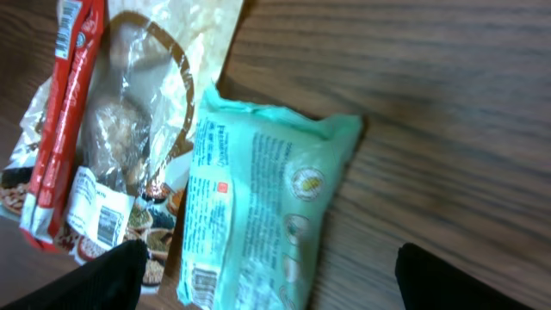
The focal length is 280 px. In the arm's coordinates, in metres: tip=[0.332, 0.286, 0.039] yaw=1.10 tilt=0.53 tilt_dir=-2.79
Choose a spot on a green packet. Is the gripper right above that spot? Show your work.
Green packet: pixel (272, 155)
Spot straight below the gripper: (292, 236)
Offset right in the picture ~ -0.009 m
Offset up in the picture ~ 0.033 m
Picture right, in the arm's axes = (cos(yaw), sin(yaw)) = (cos(1.10), sin(1.10)) = (0.454, 0.891)
Picture up, in the arm's axes = (-sin(yaw), cos(yaw)) = (-0.891, 0.454)
Move = offset right * picture right + offset up * picture up = -0.009 * (0.454, 0.891) + 0.033 * (-0.891, 0.454) = (-0.033, 0.007) m
New position = tip + move = (0.332, 0.286) + (-0.033, 0.007) = (0.299, 0.293) m
Distance to move = sqrt((-0.033)**2 + 0.007**2) = 0.034 m
Lined up (within 0.02 m)? 0.034 >= 0.02, so no
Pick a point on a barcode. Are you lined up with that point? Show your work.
Barcode: pixel (109, 224)
Spot straight below the gripper: (292, 236)
Offset right in the picture ~ -0.110 m
Offset up in the picture ~ -0.010 m, ignoring height (the point only appears above the landing spot because of the viewpoint)
Picture right, in the arm's axes = (cos(yaw), sin(yaw)) = (cos(1.10), sin(1.10)) = (0.454, 0.891)
Picture up, in the arm's axes = (-sin(yaw), cos(yaw)) = (-0.891, 0.454)
Move = offset right * picture right + offset up * picture up = -0.110 * (0.454, 0.891) + (-0.010) * (-0.891, 0.454) = (-0.041, -0.103) m
New position = tip + move = (0.332, 0.286) + (-0.041, -0.103) = (0.291, 0.183) m
Distance to move = sqrt((-0.041)**2 + (-0.103)**2) = 0.111 m
Lined up (within 0.02 m)? 0.111 >= 0.02, so no
